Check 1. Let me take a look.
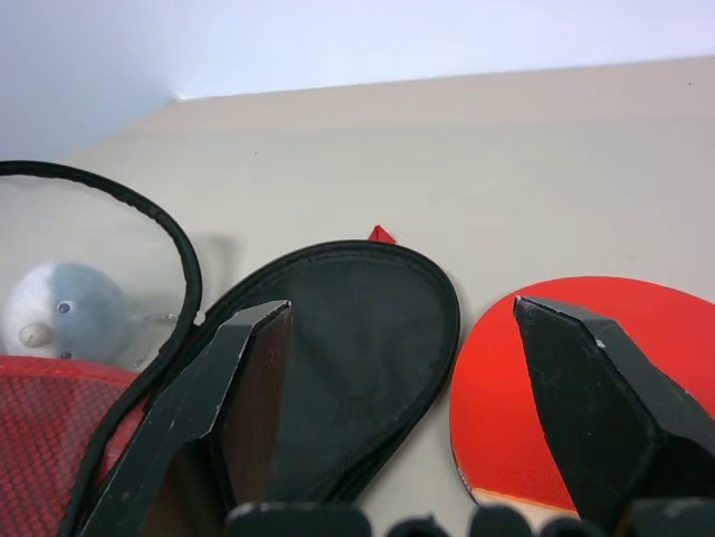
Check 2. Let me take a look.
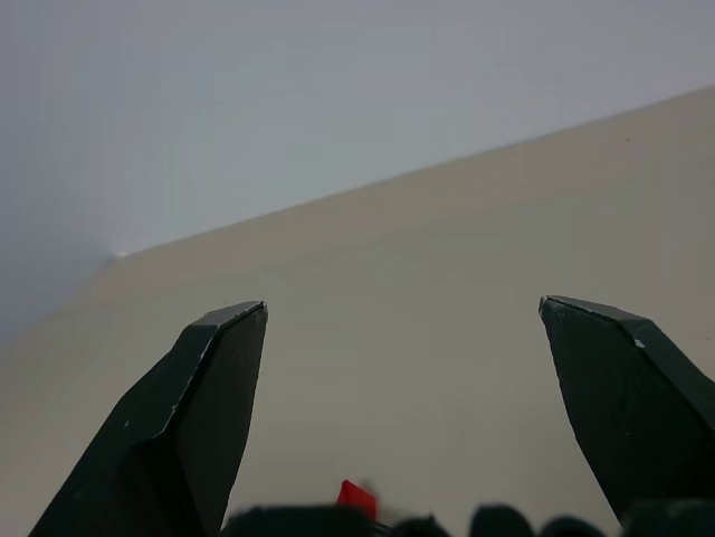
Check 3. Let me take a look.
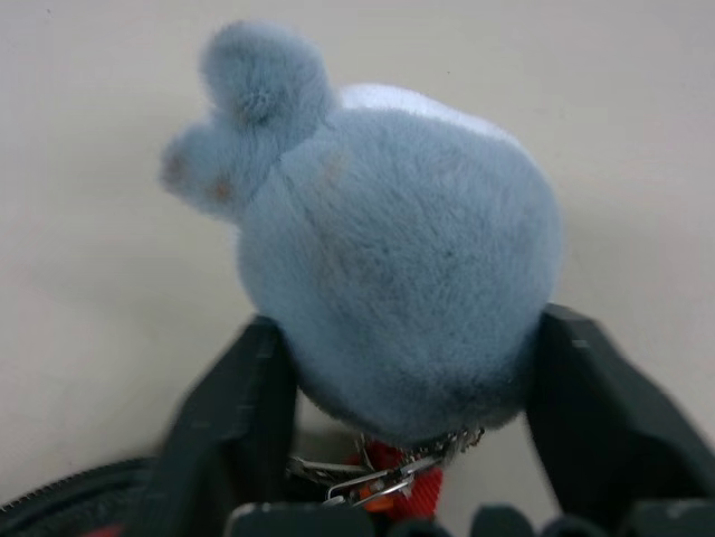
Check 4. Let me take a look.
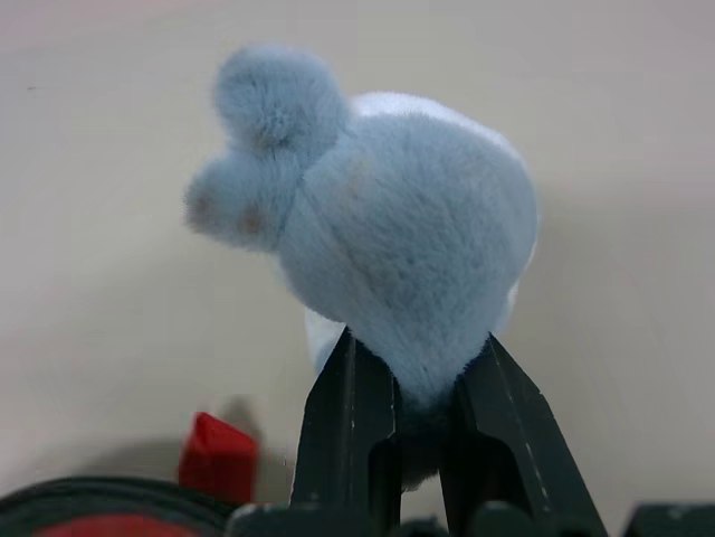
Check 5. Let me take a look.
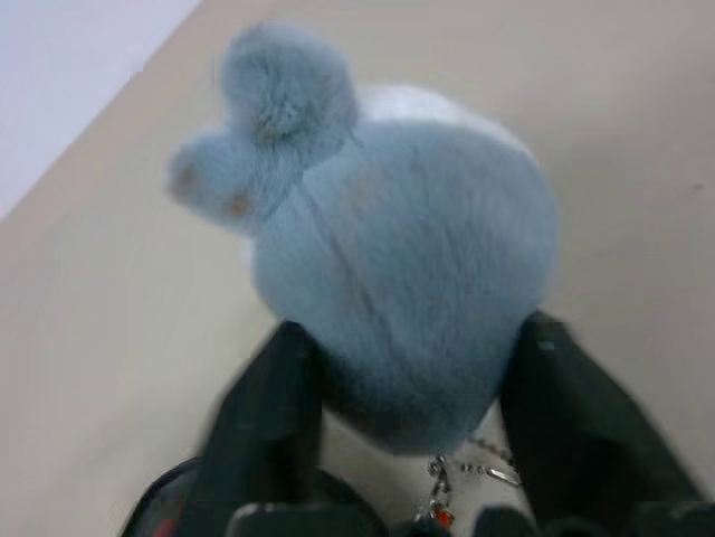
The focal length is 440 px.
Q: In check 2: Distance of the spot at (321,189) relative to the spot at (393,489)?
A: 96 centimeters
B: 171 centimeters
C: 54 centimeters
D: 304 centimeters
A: C: 54 centimeters
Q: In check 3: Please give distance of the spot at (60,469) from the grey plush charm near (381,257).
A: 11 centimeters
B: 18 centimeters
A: A: 11 centimeters
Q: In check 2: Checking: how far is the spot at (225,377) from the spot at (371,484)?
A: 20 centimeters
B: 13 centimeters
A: A: 20 centimeters
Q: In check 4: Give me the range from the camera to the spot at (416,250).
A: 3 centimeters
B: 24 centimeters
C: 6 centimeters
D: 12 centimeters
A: C: 6 centimeters
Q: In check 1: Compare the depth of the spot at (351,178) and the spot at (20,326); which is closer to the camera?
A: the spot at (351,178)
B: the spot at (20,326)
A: B: the spot at (20,326)
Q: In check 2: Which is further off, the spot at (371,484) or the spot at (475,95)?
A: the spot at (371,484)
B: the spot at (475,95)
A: B: the spot at (475,95)
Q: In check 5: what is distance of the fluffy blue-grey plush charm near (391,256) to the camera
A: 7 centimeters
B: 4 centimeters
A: A: 7 centimeters
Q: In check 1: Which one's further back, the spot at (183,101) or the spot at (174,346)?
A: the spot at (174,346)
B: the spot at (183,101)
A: B: the spot at (183,101)
